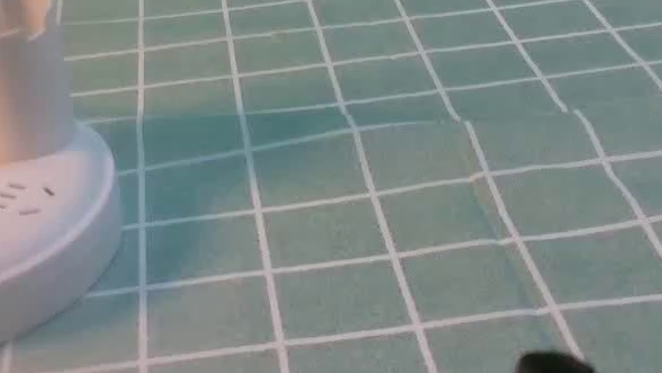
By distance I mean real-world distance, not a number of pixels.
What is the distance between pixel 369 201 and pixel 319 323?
7.3 cm

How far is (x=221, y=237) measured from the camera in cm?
40.3

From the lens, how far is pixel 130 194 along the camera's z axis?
42.6 cm

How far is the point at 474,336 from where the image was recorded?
35.6 centimetres

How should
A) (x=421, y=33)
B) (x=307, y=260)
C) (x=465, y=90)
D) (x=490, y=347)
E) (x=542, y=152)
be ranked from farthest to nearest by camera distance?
(x=421, y=33), (x=465, y=90), (x=542, y=152), (x=307, y=260), (x=490, y=347)

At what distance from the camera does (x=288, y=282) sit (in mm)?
380

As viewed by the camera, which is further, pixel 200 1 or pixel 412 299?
pixel 200 1

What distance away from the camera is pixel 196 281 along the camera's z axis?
381 mm

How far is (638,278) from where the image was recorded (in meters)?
0.38

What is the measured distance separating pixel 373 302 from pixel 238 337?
0.05 m

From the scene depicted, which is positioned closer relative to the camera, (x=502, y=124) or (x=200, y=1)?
(x=502, y=124)

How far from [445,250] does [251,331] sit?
8.2cm

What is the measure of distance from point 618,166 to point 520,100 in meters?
0.06

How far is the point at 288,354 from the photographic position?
0.35 metres

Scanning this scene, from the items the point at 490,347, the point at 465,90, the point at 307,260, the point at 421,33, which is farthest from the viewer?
the point at 421,33

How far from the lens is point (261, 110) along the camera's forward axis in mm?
477

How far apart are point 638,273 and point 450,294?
0.225 feet

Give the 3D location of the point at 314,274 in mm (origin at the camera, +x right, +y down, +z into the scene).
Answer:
(-6, 33, 383)

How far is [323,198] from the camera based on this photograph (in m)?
0.42

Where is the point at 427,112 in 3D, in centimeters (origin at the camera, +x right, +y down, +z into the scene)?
(4.4, -3.4, 47.1)

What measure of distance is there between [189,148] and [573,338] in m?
0.19

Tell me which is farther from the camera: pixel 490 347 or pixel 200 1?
pixel 200 1

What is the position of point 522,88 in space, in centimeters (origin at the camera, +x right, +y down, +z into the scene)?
(8.9, -4.6, 48.4)
